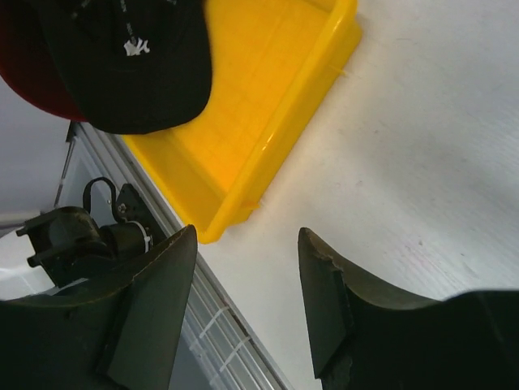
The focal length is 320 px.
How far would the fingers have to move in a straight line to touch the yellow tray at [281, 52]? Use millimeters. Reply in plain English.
Measured from the fingertips, the yellow tray at [281, 52] is 232 mm away.
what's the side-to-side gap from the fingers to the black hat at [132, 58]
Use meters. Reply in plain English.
The side-to-side move that centers the gripper on the black hat at [132, 58] is 0.140 m left.
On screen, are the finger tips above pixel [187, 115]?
No.
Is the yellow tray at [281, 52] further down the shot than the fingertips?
No.
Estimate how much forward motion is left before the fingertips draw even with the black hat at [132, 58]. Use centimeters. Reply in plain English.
The along-axis distance from the fingertips to the black hat at [132, 58] works out to 26.7 cm.
